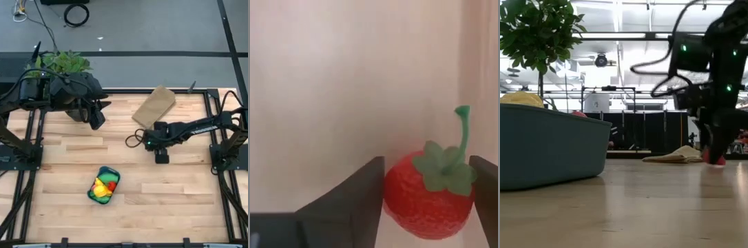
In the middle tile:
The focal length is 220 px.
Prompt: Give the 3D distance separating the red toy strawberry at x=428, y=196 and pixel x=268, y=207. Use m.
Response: Just about 0.081 m.

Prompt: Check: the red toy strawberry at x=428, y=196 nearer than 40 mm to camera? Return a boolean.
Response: false

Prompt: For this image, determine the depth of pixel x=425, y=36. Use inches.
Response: About 4.3 in from the camera.

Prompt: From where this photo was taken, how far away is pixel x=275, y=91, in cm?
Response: Roughly 10.8 cm.

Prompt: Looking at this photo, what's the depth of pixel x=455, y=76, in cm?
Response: Somewhere near 11.4 cm.

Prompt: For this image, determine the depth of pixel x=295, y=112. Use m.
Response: Depth: 0.111 m.

